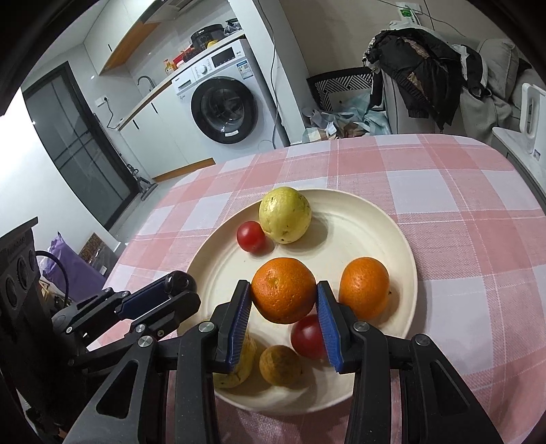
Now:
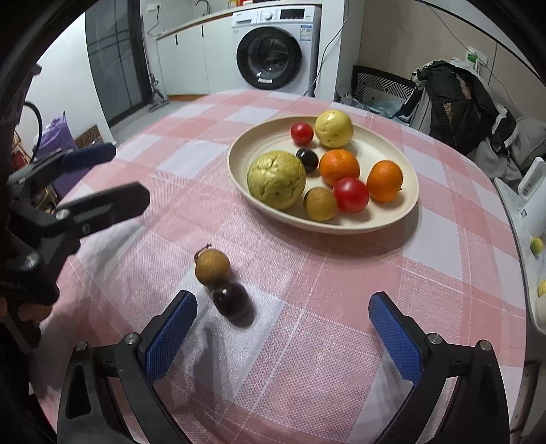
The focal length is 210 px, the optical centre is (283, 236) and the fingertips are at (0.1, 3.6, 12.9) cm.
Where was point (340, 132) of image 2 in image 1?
[288, 226]
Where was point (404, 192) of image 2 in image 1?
[396, 282]
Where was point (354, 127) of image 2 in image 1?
[312, 196]
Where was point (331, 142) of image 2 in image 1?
[286, 240]
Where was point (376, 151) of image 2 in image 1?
[350, 219]
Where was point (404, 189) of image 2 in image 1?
[396, 281]
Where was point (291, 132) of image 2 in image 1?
[238, 241]
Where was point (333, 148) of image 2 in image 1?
[292, 244]
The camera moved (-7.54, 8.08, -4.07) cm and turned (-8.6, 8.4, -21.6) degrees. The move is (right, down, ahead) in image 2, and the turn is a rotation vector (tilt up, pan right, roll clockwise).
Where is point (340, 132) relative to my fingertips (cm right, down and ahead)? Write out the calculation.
Same point in image 1: (288, 226)
Lens distortion: too large to triangulate
Depth by eye ≈ 20.8 cm
Right of the camera ≈ 6.4 cm
Down from the camera ≈ -11.7 cm
From the fingertips = (right, down, depth) - fingertips = (6.4, -11.7, 20.8) - (0.1, 3.6, 12.9) = (6.3, -15.3, 7.9) cm
If I closed now, would that point be between the fingertips? no
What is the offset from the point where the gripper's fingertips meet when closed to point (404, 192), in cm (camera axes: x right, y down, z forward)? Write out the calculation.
Same point in image 1: (396, 282)
Lens distortion: too large to triangulate
Depth by eye ≈ 18.0 cm
Right of the camera ≈ 12.1 cm
Down from the camera ≈ -4.4 cm
From the fingertips = (right, down, depth) - fingertips = (12.1, -4.4, 18.0) - (0.1, 3.6, 12.9) = (12.0, -8.0, 5.1) cm
If I closed now, would that point be between the fingertips? no
